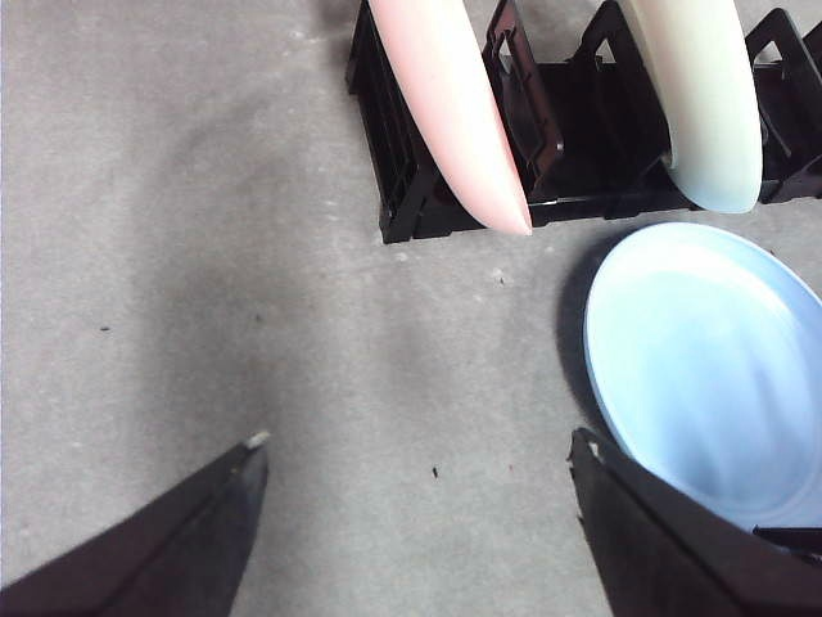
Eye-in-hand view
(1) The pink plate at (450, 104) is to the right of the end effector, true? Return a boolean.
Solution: True
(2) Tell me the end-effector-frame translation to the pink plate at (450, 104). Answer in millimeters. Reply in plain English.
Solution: In gripper coordinates, the offset from the fingertips to the pink plate at (450, 104) is 11 millimeters right, 66 millimeters up and 148 millimeters forward.
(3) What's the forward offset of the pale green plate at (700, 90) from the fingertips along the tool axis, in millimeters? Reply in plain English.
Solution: The forward offset of the pale green plate at (700, 90) from the gripper's fingertips along the approach axis is 180 millimeters.
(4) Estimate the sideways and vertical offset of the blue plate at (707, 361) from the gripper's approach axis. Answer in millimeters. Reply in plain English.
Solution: The in-plane displacement from the gripper axis to the blue plate at (707, 361) amounts to 184 millimeters right and 93 millimeters down.
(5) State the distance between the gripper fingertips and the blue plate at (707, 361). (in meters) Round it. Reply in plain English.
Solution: Right now, the blue plate at (707, 361) is 0.32 meters from the gripper tips.
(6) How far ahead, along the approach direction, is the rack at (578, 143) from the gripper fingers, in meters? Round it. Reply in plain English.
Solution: The axial distance from the jaws to the rack at (578, 143) is 0.30 meters.
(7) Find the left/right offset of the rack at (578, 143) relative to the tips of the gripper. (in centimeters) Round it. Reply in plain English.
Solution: To line the gripper up with the rack at (578, 143), it needs to move 10 centimeters right.
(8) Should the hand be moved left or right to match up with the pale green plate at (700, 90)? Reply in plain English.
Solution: In this image, the pale green plate at (700, 90) sits on the gripper's right.
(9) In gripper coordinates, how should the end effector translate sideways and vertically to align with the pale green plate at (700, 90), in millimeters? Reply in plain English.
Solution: To line the gripper up with the pale green plate at (700, 90) in its own frame, it should move 126 millimeters right and 71 millimeters up.
